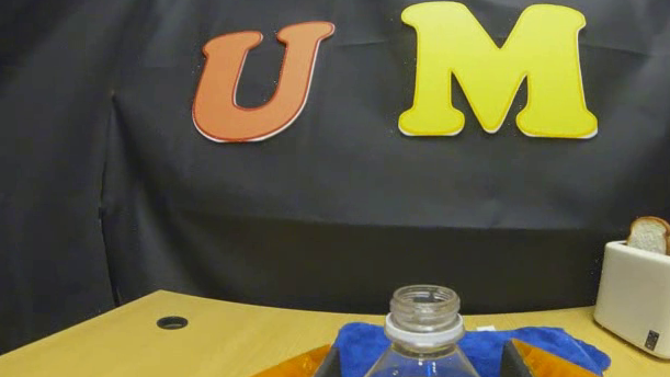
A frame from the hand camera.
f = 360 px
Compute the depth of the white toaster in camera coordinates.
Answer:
25.4 centimetres.
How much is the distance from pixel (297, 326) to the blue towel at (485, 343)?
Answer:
28.1 centimetres.
